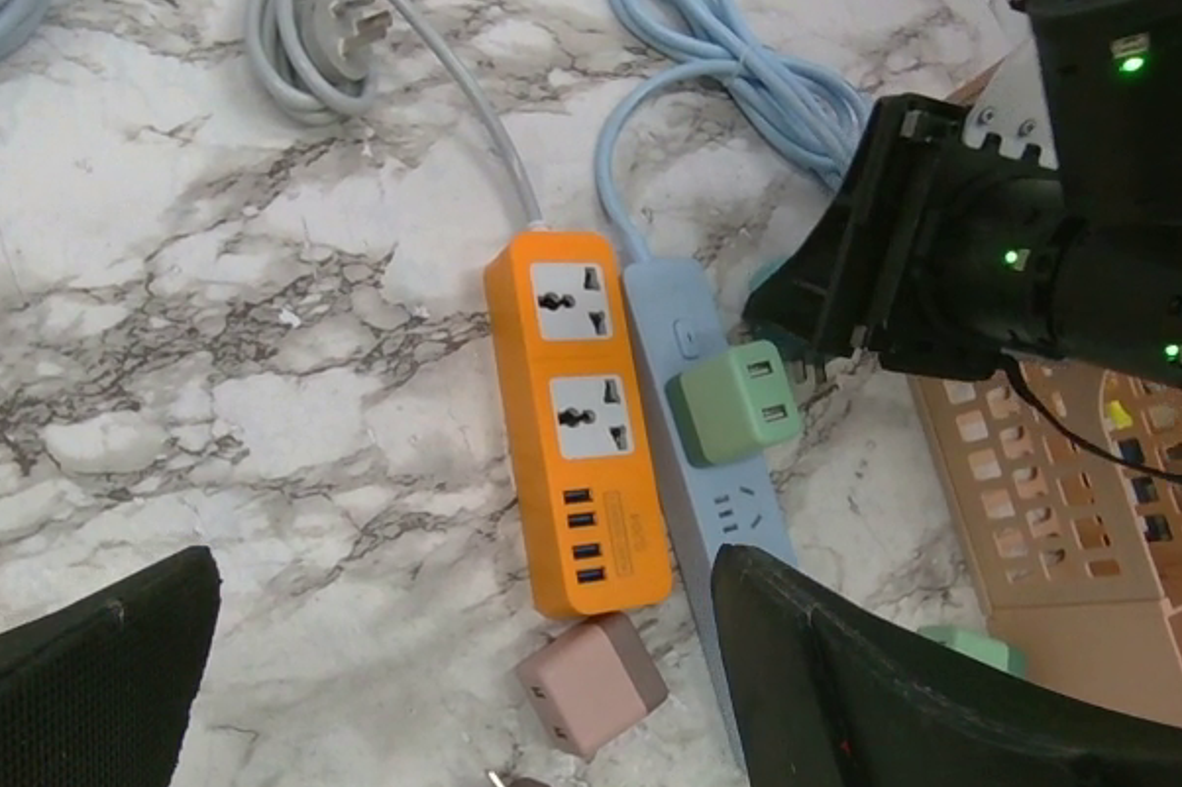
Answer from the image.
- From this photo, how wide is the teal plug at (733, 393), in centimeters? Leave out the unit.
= 4.7
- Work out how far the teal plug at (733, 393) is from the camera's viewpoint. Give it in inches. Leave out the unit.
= 12.9
